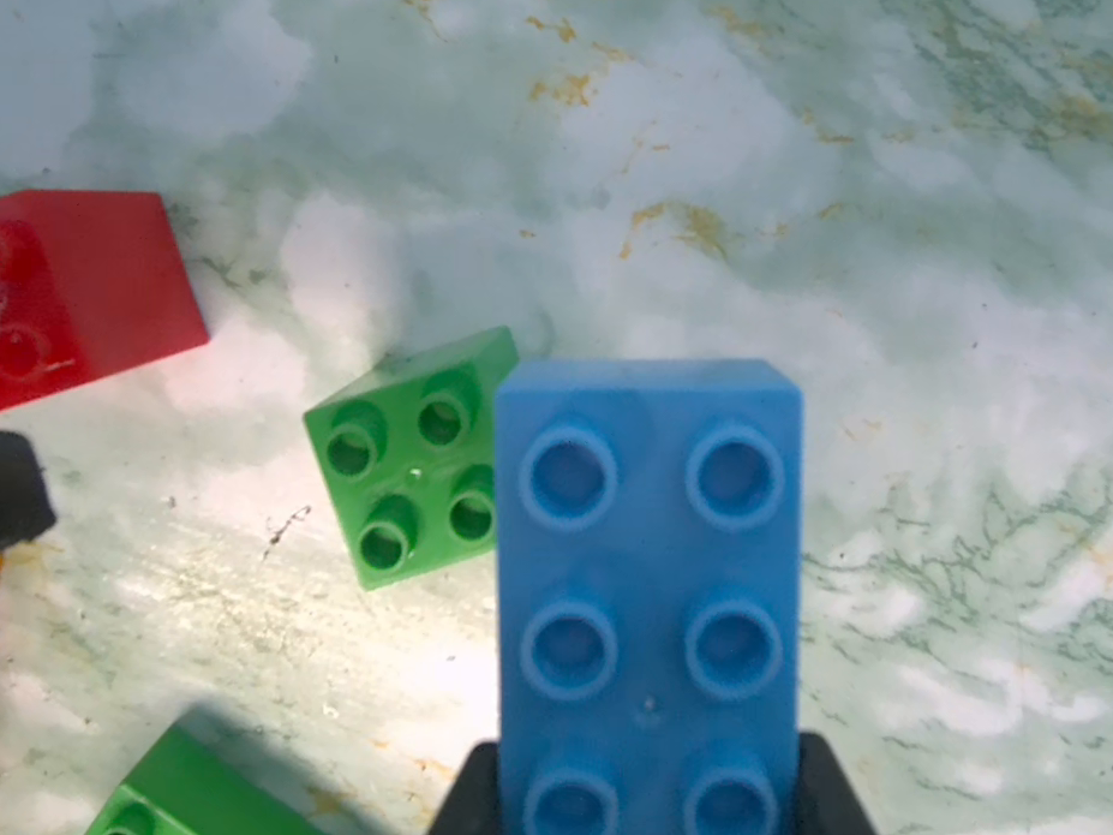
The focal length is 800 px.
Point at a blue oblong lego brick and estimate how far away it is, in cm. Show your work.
Location: (645, 452)
Endpoints: (501, 693), (796, 693)
Span in pixels = 796 − 501 = 295 px
Real span ≈ 2.9 cm
Distance = focal length × real span ÷ span in pixels = 800 × 2.9 ÷ 295 = 7.9 cm
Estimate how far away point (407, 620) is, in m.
0.183
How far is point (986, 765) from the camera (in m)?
0.188
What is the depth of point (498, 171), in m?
0.170
